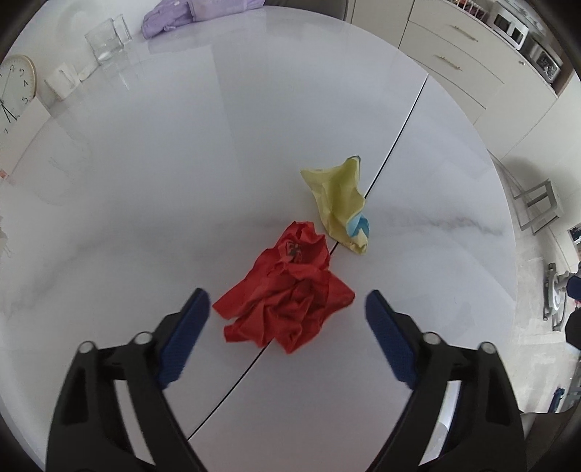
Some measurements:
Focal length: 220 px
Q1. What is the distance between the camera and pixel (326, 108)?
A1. roughly 194 mm

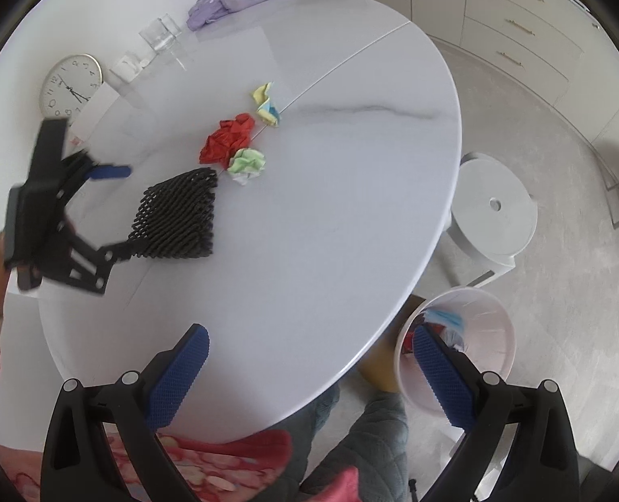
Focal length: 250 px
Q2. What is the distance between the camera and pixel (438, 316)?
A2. roughly 517 mm

